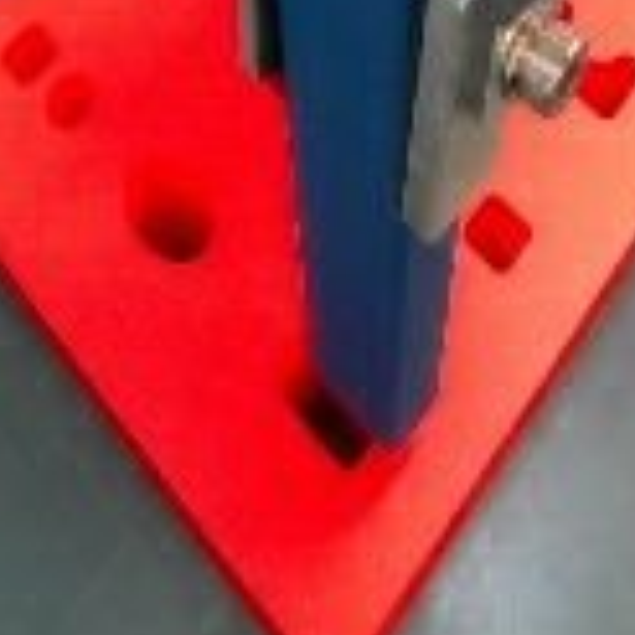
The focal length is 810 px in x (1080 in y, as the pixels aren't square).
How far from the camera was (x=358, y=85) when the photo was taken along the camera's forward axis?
0.13 m

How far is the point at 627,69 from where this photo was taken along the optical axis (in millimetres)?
298

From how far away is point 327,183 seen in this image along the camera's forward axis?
0.527 ft

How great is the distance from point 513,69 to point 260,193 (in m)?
0.17

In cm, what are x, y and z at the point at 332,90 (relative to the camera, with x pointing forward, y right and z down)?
(14.1, 0.3, -3.0)

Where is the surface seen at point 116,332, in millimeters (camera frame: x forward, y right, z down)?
(260, -65, 4)

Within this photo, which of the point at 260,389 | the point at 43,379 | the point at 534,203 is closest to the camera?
the point at 260,389

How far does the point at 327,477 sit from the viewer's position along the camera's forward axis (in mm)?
244

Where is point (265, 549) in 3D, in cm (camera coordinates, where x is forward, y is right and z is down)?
(23.7, -1.5, 5.0)

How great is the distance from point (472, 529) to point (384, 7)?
0.645 ft

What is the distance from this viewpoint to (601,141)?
0.925ft

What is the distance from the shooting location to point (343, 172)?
0.506 feet

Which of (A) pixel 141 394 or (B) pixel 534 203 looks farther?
(B) pixel 534 203

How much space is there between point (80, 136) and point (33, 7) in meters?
0.05

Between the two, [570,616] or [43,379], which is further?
[43,379]

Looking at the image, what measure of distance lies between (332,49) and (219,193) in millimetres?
149

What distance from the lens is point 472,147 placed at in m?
0.13

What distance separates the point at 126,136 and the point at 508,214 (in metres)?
0.14

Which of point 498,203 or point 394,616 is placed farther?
point 498,203

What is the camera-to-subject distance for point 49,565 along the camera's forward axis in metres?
0.28

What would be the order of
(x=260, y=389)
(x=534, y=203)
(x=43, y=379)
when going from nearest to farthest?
1. (x=260, y=389)
2. (x=534, y=203)
3. (x=43, y=379)

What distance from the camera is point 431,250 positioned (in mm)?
165

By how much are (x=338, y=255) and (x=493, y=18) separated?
71 millimetres
